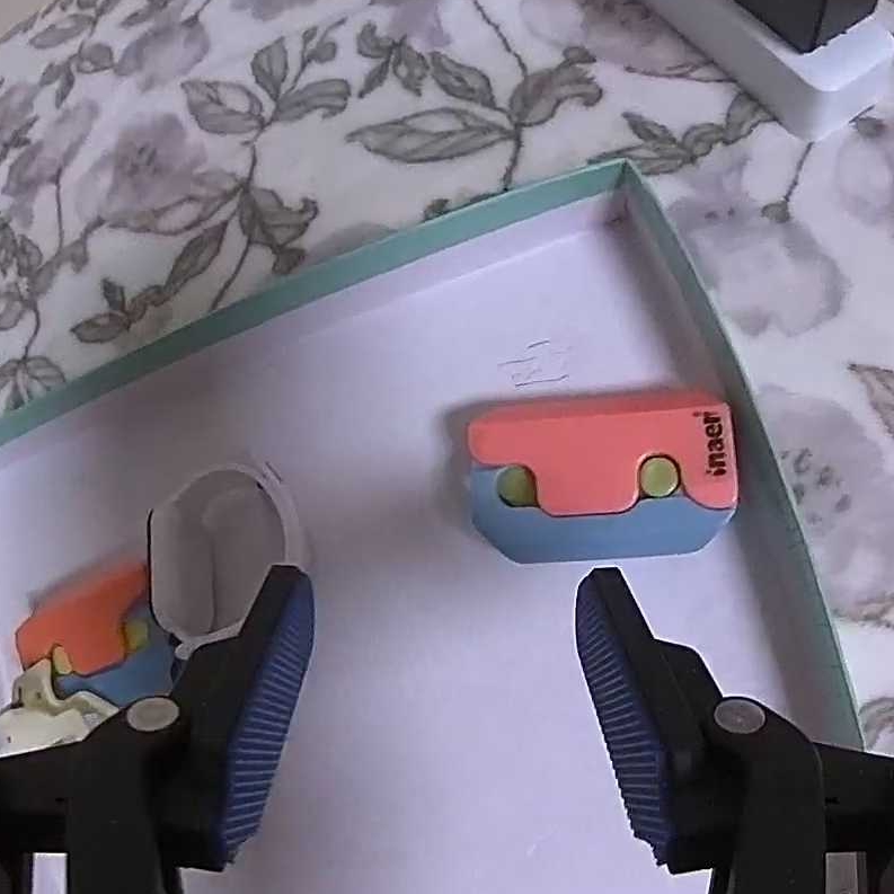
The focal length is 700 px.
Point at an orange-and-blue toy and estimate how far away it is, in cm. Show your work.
Pixel: (601, 476)
Edges: (467, 489), (736, 467)
Size in the image = sqrt((736 - 467)**2 + (489 - 467)**2) = 270 px
True size ~ 7.1 cm
Depth = focal length * true size / size in the image = 700 * 7.1 / 270 = 18.4 cm
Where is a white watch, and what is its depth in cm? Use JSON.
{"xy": [223, 543], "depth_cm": 22.0}
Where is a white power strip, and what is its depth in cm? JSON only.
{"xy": [753, 25], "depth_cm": 19.3}
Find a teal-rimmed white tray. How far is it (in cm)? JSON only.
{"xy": [787, 510], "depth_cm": 15.5}
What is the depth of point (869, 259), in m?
0.191
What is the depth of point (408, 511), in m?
0.207
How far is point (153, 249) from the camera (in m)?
0.265
